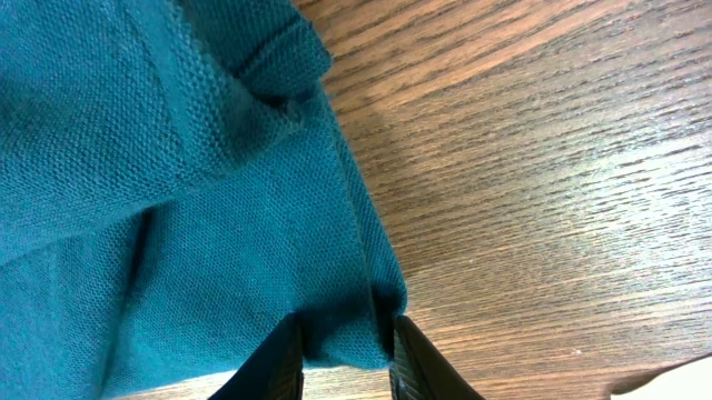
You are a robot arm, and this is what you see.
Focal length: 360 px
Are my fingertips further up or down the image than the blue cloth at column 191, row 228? down
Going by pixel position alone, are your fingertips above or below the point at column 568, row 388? above
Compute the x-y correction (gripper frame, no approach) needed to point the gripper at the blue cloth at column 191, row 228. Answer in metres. 0.045 m to the left, 0.021 m up
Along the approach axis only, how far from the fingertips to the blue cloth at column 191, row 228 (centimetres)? 1.7 cm
